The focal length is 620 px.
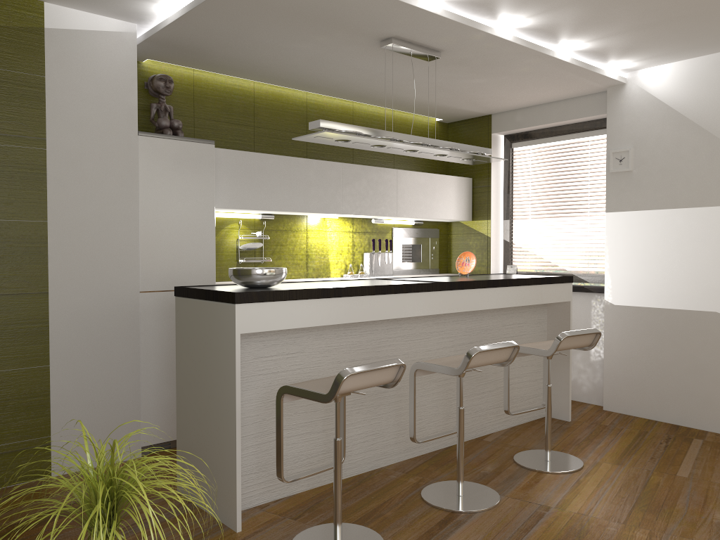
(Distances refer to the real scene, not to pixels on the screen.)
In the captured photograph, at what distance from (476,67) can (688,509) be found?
10.3ft

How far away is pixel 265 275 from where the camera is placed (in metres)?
3.23

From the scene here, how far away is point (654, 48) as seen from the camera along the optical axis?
14.4ft

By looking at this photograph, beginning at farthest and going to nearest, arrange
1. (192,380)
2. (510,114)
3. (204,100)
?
(510,114)
(204,100)
(192,380)

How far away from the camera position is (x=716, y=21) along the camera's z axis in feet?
12.7

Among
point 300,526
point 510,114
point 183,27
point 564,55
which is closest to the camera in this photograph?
point 300,526

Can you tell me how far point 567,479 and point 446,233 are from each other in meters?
3.38

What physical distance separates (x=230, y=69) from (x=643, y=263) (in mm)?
3508

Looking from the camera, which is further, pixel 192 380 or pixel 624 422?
pixel 624 422

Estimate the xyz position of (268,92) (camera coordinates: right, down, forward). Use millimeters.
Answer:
(-746, -1455, 5112)

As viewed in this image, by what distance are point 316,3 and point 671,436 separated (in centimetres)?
376

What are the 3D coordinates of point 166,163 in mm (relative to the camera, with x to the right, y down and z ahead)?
(-1265, -696, 4072)

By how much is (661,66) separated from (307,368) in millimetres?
3610

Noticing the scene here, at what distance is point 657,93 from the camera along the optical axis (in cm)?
482

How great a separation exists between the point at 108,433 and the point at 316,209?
2257mm

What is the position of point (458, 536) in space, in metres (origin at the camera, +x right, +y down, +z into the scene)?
(0.46, 1.24, 2.90)

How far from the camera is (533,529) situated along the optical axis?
2.97 m

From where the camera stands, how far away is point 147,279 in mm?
4007

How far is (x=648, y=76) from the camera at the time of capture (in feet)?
16.0

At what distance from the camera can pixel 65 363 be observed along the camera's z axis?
3.69 metres

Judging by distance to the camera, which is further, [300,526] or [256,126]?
[256,126]

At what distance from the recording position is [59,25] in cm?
363

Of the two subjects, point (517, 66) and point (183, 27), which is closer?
point (183, 27)
